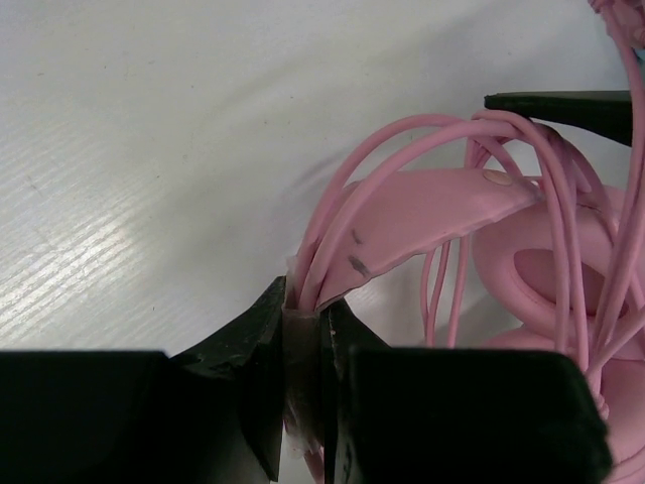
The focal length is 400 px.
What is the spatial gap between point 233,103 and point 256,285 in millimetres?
113

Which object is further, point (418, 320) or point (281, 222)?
point (418, 320)

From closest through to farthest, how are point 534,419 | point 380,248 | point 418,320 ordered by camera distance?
1. point 534,419
2. point 380,248
3. point 418,320

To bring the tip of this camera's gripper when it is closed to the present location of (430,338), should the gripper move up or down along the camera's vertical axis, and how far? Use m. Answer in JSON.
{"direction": "down", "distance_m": 0.053}

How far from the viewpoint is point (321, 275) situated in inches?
4.64

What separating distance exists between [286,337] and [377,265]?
33 mm

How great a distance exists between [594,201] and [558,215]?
0.015 m

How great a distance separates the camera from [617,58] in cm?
37.4

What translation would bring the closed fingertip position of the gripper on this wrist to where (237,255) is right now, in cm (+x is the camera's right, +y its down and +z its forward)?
(-4.7, -1.0, 9.5)

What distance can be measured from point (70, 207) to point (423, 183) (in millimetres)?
186

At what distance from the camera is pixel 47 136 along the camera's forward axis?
8.08 inches

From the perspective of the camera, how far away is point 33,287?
20.5cm

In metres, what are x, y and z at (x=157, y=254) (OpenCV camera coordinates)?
(-0.095, 0.005, 0.227)

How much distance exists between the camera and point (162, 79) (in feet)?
0.739

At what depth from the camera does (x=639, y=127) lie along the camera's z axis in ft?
0.393

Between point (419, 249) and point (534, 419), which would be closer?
point (534, 419)

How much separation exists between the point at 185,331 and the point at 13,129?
0.454 ft

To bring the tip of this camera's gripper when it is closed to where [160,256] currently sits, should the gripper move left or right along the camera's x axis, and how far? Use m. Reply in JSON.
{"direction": "left", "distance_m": 0.087}

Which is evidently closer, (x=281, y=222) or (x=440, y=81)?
(x=281, y=222)

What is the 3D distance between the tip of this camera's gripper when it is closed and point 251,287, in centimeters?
10.7

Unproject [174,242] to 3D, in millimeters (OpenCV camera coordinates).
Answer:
(-86, -2, 231)

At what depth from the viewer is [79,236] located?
0.696ft

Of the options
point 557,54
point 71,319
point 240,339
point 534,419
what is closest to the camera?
point 534,419

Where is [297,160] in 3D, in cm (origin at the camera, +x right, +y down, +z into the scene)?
(-1.6, -5.5, 25.8)

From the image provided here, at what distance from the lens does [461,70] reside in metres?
0.305

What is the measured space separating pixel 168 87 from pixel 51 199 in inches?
3.47

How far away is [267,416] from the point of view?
9.0 cm
